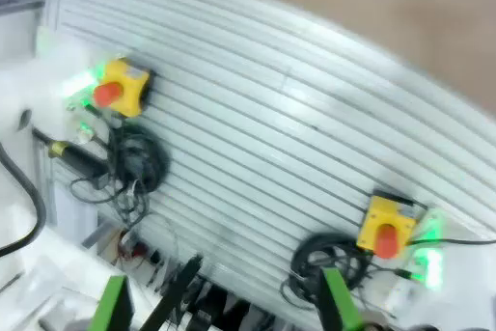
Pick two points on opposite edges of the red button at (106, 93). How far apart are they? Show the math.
Actual span ≈ 5.1 cm
Edge pixels: (94, 100), (122, 86)
Span in the image = sqrt((122 - 94)^2 + (100 - 86)^2) = 31 px
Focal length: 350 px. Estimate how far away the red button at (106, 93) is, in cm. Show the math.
Distance = focal length * actual span / span in the image = 350 * 5.1 / 31 = 57.6 cm
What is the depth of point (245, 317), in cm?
76.6
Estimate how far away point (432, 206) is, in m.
0.486
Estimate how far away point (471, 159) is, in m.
0.428
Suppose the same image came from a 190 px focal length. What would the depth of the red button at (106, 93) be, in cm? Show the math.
Distance = focal length * actual span / span in the image = 190 * 5.1 / 31 = 31.3 cm
